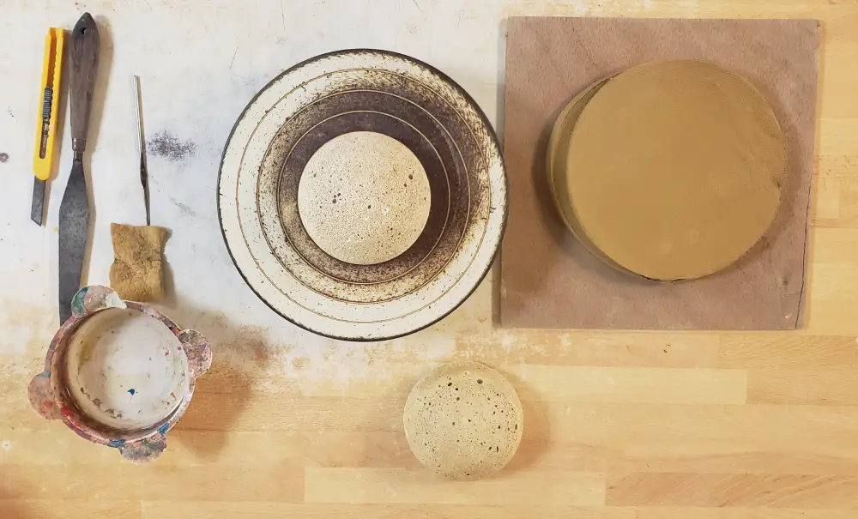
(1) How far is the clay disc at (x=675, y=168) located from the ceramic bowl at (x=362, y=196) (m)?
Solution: 0.251
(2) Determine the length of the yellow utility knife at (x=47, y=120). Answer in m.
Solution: 0.169
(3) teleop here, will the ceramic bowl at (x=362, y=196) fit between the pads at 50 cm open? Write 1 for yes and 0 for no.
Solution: 1
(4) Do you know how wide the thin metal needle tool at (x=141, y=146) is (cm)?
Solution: 0.6
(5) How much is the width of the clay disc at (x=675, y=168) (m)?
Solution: 0.179
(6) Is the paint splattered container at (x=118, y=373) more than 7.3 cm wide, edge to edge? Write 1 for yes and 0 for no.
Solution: 1
